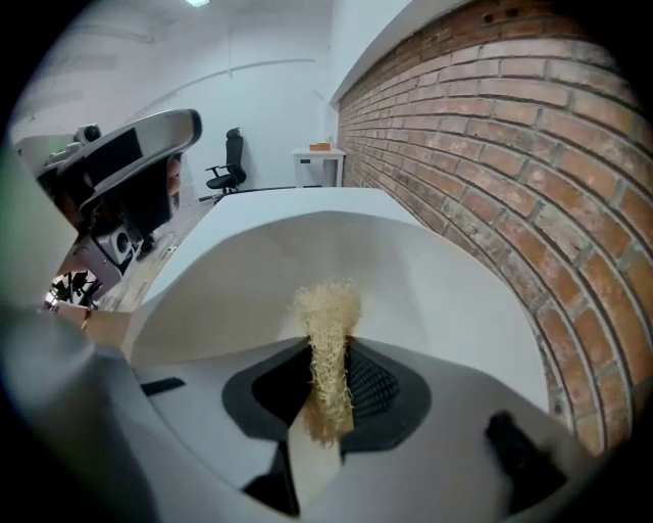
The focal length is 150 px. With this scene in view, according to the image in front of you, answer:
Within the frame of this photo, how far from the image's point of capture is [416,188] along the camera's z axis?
51.4 centimetres

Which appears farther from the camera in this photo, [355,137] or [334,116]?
[334,116]

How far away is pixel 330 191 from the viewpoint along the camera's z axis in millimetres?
530

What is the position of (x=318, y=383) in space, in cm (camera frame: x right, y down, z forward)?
(-0.5, 7.5, 7.9)

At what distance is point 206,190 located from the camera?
233.9 centimetres

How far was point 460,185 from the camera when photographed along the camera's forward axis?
1.042ft

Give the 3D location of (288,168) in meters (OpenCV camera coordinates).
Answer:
(-0.674, -1.580, 2.354)

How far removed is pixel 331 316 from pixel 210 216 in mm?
480

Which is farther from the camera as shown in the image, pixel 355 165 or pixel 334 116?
pixel 334 116

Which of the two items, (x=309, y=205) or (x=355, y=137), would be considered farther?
(x=355, y=137)

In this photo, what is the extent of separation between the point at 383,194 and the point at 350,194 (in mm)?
130

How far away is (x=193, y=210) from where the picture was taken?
2104 mm

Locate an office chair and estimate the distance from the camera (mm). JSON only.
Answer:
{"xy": [230, 164], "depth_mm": 1858}

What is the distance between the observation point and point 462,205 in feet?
1.064

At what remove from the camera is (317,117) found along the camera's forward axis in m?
1.849

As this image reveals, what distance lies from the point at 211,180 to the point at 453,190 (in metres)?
2.874

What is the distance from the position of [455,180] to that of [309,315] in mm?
515

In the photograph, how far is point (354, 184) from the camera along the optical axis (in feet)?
4.432
